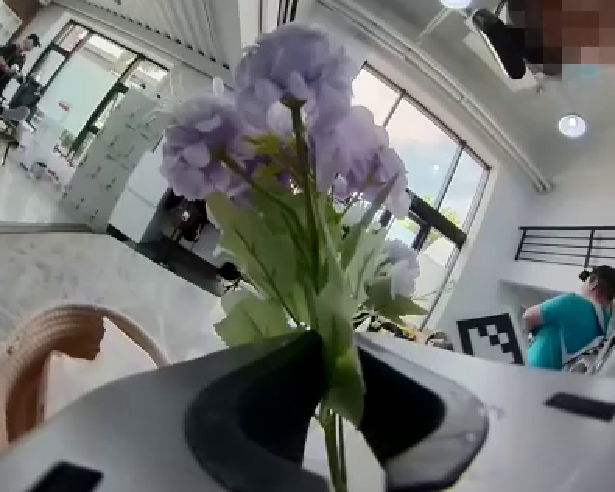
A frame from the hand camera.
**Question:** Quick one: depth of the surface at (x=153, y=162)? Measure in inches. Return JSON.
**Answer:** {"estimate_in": 97.3}

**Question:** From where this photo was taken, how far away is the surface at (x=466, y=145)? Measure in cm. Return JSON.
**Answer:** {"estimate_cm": 413.0}

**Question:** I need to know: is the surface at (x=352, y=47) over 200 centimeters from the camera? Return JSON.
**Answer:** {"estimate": true}

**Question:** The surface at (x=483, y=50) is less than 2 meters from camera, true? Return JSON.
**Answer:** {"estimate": false}

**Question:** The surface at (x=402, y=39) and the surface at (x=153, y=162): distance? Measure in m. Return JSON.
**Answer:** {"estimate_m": 4.343}

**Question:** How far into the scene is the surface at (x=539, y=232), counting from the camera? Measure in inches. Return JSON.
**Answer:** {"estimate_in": 144.8}

